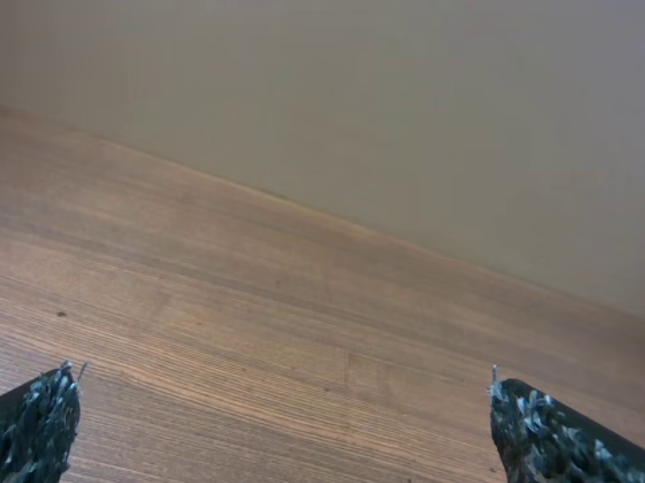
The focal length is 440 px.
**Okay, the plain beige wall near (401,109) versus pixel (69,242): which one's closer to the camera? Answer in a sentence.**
Comparing the plain beige wall near (401,109) with pixel (69,242), the nearer to the camera is pixel (69,242).

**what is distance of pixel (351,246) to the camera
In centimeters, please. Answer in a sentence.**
The depth of pixel (351,246) is 57.0cm.

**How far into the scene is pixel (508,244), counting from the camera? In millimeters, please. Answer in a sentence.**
The estimated depth of pixel (508,244) from the camera is 653mm.

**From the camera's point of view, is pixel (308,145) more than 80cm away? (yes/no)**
no

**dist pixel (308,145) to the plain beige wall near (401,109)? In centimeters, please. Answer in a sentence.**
The vector from pixel (308,145) to the plain beige wall near (401,109) has a length of 12.9cm.

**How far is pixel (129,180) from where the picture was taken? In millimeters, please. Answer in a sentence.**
The depth of pixel (129,180) is 517mm.

